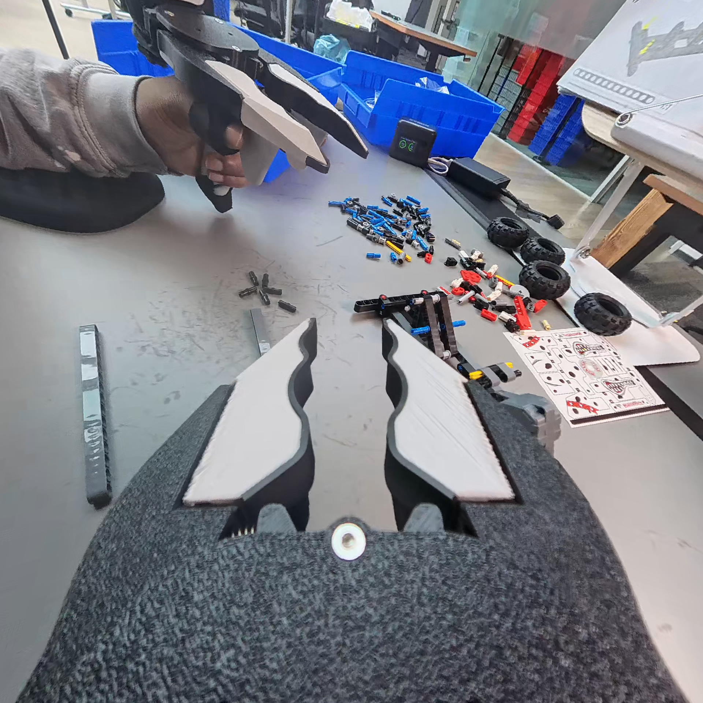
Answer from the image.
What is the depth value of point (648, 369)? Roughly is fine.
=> Close to 13 in.
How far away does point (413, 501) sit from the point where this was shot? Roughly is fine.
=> That's 3 in.
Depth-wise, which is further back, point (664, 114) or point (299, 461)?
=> It's point (664, 114).
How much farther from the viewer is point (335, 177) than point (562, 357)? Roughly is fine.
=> The gap is 6 in.
